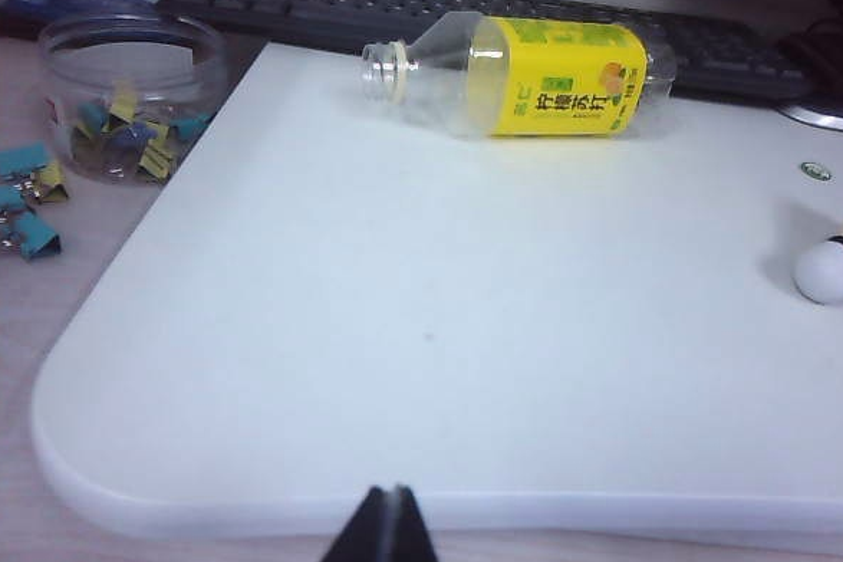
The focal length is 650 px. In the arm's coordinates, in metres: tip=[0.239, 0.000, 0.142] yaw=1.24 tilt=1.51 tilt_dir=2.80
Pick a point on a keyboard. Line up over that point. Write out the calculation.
Keyboard: pixel (303, 5)
Where the gripper would land: below the image
Error right in the image ~ -0.094 m
Error up in the image ~ 0.396 m
Image right, in the arm's axes = (cos(yaw), sin(yaw)) = (cos(1.24), sin(1.24)) = (0.325, 0.946)
Image up, in the arm's axes = (-sin(yaw), cos(yaw)) = (-0.946, 0.325)
Move = error right * image right + error up * image up = -0.094 * (0.325, 0.946) + 0.396 * (-0.946, 0.325) = (-0.405, 0.040) m
Goal = tip + move = (0.239, 0.000) + (-0.405, 0.040) = (-0.166, 0.040) m
Distance to move = sqrt((-0.405)**2 + 0.040**2) = 0.407 m
Lined up to begin with (within 0.02 m)? 0.407 >= 0.02, so no
